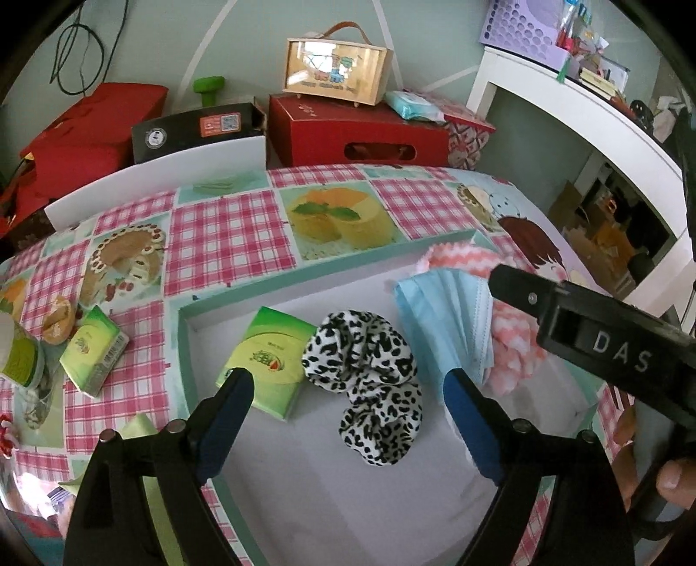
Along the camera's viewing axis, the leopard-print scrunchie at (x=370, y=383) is 0.152 metres out.
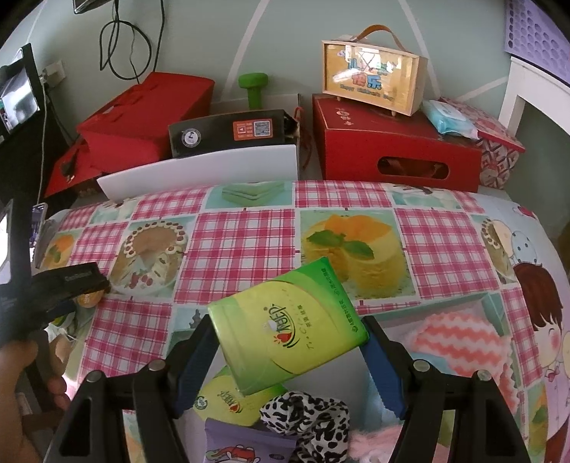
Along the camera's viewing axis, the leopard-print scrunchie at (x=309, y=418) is 0.102 metres out.
